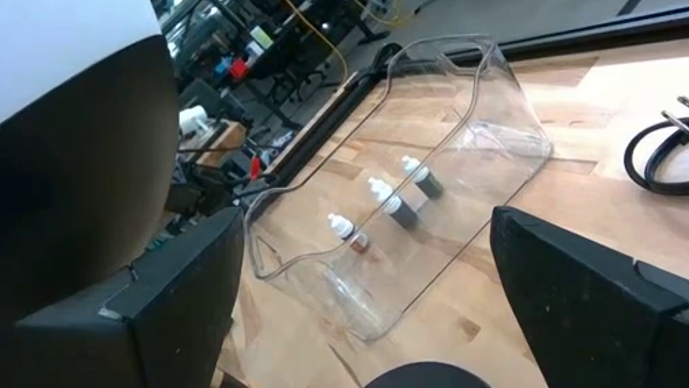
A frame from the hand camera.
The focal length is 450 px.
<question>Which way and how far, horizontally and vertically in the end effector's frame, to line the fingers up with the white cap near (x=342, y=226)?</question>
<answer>0.5 centimeters to the left; 16.7 centimeters down</answer>
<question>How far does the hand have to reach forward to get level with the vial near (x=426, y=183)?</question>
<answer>28.7 centimeters</answer>
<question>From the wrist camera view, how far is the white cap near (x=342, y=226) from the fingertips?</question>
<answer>34.0 centimeters</answer>
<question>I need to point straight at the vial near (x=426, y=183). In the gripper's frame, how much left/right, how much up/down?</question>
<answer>7.4 centimeters to the right; 11.5 centimeters down</answer>
